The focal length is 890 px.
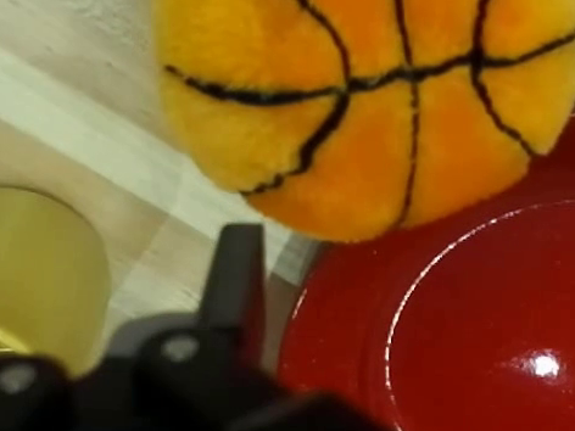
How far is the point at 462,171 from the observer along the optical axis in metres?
0.262

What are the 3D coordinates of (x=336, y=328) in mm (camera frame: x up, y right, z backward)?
(-48, 21, -383)

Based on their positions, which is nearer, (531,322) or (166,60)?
(166,60)

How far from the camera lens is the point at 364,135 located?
0.248 meters

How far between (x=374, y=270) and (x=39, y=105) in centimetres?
15.0

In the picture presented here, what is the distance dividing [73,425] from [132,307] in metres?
0.288

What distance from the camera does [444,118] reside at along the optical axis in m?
0.250

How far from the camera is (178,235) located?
38.2 centimetres

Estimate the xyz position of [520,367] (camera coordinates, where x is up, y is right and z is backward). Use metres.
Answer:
(-0.069, 0.106, -0.404)

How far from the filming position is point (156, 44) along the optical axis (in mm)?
272

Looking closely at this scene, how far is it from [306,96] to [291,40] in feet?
0.051

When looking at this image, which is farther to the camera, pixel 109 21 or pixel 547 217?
pixel 547 217

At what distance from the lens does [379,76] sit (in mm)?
240

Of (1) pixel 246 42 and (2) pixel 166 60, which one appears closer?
(1) pixel 246 42

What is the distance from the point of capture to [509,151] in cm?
26.3

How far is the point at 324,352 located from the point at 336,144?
158 millimetres

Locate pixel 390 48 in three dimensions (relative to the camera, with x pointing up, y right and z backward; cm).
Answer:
(4.5, 2.8, -23.8)

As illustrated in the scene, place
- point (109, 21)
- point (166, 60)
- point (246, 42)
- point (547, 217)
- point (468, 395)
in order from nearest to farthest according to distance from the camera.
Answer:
1. point (246, 42)
2. point (166, 60)
3. point (109, 21)
4. point (547, 217)
5. point (468, 395)

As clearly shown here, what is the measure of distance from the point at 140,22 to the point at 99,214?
0.084m

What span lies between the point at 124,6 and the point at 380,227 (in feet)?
0.452

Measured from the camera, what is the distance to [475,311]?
39.1 centimetres

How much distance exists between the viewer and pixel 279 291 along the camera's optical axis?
1.289ft

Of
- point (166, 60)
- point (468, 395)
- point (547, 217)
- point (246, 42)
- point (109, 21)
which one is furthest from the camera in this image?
point (468, 395)
